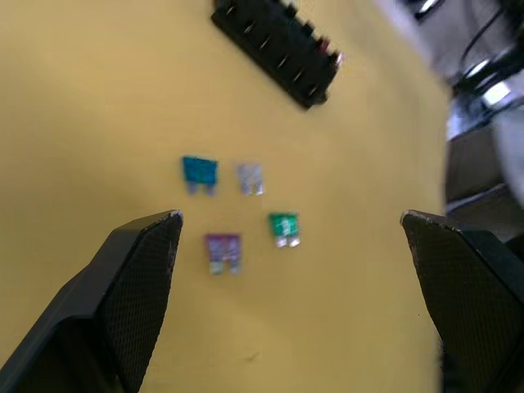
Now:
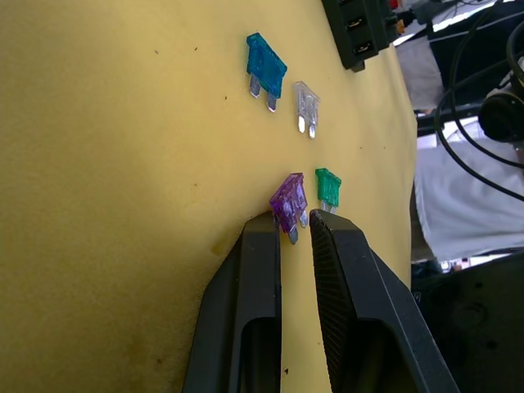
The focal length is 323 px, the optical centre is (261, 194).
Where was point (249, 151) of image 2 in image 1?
[194, 233]
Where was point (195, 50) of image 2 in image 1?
[139, 191]
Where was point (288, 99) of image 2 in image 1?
[229, 178]
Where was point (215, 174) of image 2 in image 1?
hidden
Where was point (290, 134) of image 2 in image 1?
[235, 202]
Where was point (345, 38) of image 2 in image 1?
[293, 89]
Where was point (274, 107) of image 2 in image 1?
[213, 192]
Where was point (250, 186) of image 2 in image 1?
[198, 256]
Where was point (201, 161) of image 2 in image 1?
hidden
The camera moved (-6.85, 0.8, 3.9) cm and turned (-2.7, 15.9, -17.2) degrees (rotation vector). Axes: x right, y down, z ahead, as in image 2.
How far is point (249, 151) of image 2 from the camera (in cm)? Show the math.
In image 1: (194, 233)
Lens distortion: small
With the camera's turn undone = (194, 233) rotated by (2.7, -15.9, 17.2) degrees = (86, 183)
Disparity in x = 86 - 249 = -163 px
Pixels from centre = 86 - 261 = -175 px
Depth = (focal length * move right - pixels from centre * move ahead) / disparity = (323 * (-6.85) - (-175) * 3.9) / (-163) = (-2212.55 - (-682.5)) / (-163) = -1530.05 / (-163) = 9.4 cm
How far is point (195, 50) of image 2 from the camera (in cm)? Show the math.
In image 1: (139, 191)
Lens distortion: small
With the camera's turn undone = (139, 191) rotated by (2.7, -15.9, 17.2) degrees = (32, 117)
Disparity in x = 32 - 195 = -163 px
Pixels from centre = 32 - 261 = -229 px
Depth = (focal length * move right - pixels from centre * move ahead) / disparity = (323 * (-6.85) - (-229) * 3.9) / (-163) = (-2212.55 - (-893.1)) / (-163) = -1319.45 / (-163) = 8.1 cm
